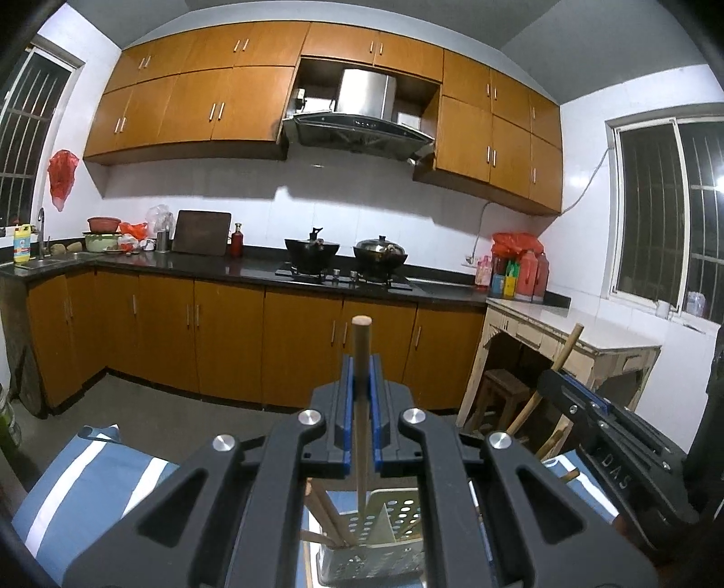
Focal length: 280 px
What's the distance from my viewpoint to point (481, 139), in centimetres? 147.4 cm.
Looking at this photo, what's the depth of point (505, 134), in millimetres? 1487 mm.
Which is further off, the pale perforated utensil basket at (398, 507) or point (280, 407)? Point (280, 407).
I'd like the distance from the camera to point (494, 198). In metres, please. 1.858 m.
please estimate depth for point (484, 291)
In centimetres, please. 185.7 cm.
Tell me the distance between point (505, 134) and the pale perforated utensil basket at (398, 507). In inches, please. 81.2 in.
